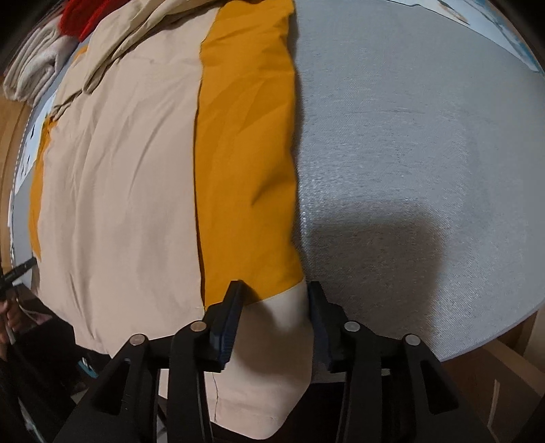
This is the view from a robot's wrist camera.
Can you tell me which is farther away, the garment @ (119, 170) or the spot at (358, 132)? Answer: the garment @ (119, 170)
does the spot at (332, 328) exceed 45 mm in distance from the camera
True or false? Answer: true
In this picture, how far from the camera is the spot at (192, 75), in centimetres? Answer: roughly 14.8 cm
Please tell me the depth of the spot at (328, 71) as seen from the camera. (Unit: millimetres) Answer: roughly 134 mm
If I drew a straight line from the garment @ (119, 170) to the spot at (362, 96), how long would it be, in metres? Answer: roughly 0.232 m
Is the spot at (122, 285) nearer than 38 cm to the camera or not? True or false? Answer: true
